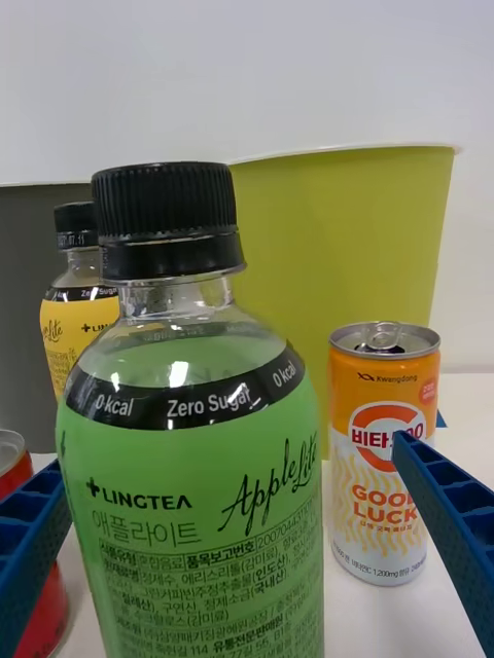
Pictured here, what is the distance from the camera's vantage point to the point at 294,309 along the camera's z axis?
28.7cm

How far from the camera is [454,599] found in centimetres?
20.4

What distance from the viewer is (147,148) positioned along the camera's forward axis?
1.395 feet

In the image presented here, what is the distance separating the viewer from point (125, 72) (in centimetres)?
40.1

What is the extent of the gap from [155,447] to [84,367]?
0.083 ft

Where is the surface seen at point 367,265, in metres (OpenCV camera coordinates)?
(0.082, -0.043, 0.270)

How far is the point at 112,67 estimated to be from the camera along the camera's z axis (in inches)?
15.78

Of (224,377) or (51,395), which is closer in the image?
(224,377)

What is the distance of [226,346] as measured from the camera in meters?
0.08

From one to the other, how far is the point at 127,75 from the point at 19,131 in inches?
5.35

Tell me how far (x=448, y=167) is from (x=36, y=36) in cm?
41.1

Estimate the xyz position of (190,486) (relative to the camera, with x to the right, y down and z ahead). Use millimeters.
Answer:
(-10, 28, 71)

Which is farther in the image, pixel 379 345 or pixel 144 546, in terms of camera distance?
pixel 379 345

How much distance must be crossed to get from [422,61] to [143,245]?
41.8 cm

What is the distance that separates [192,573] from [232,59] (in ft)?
1.44

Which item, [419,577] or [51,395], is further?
[51,395]

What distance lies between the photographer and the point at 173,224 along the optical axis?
75mm

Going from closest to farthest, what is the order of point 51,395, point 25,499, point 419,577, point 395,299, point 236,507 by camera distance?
point 236,507
point 25,499
point 419,577
point 395,299
point 51,395

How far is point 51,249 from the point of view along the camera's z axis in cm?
30.0

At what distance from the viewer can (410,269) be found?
0.932ft

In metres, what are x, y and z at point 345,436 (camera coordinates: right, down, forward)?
(0.049, 0.052, 0.196)

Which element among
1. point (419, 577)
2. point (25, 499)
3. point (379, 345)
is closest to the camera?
point (25, 499)

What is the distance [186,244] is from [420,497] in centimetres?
10.4
